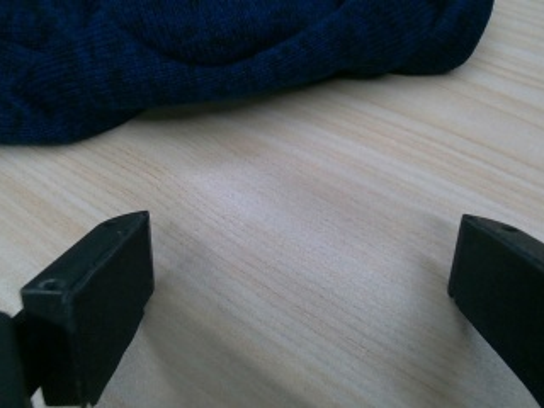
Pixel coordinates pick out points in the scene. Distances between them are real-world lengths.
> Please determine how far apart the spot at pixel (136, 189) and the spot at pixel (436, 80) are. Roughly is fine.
~12 cm
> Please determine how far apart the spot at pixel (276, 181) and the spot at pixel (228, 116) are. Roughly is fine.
~3 cm
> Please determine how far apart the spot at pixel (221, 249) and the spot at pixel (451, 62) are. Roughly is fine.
~11 cm
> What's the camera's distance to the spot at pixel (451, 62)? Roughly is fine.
~14 cm
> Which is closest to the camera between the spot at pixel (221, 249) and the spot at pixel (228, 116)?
the spot at pixel (221, 249)
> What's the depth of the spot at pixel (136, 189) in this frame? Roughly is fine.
~12 cm
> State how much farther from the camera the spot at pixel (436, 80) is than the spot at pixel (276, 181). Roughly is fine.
~2 cm
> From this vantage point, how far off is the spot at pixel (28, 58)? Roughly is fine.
~13 cm
